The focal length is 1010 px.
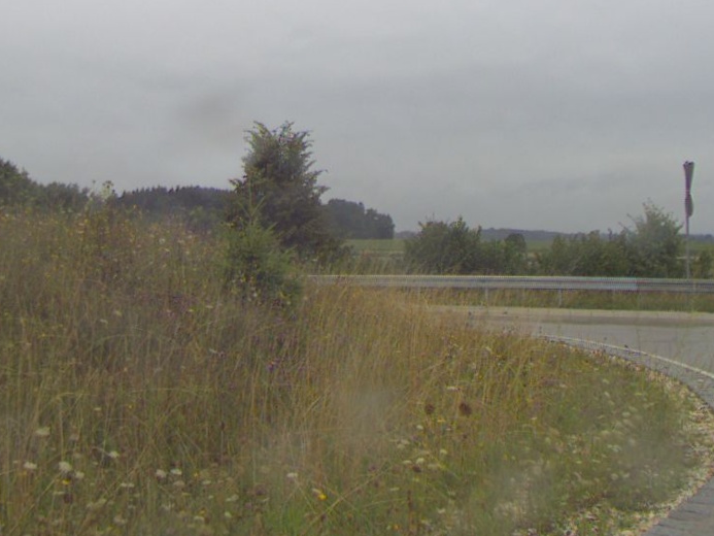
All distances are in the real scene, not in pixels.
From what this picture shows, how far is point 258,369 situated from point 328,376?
843mm

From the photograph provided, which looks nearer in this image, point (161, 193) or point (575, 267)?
point (161, 193)

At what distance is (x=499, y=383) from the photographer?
845cm

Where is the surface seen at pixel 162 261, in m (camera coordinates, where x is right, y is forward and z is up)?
(-1.94, 9.97, 0.05)

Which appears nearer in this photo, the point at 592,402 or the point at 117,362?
the point at 117,362

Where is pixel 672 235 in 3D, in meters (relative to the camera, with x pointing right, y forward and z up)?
(9.34, 32.84, 0.99)

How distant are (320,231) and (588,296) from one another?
12103 mm

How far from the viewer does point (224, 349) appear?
7614 millimetres

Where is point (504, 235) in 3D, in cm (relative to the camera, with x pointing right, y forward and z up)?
(489, 3600, 110)

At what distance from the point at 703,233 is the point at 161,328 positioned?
91.8ft

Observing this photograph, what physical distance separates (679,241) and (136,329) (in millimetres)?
23604

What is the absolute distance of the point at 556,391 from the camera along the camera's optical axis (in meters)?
8.17

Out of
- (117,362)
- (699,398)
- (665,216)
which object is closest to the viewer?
(117,362)

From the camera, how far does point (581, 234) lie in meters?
32.7

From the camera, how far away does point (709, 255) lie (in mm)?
32428

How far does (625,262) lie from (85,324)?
2722 cm

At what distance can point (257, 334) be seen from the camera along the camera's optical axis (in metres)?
8.05

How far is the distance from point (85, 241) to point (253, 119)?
2769 centimetres

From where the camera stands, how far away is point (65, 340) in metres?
6.90

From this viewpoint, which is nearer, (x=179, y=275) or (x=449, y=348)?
(x=179, y=275)

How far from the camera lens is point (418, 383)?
834 cm

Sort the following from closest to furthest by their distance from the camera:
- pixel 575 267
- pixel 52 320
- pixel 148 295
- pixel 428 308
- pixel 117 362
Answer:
1. pixel 117 362
2. pixel 52 320
3. pixel 148 295
4. pixel 428 308
5. pixel 575 267

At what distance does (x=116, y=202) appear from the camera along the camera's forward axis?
12.0 m
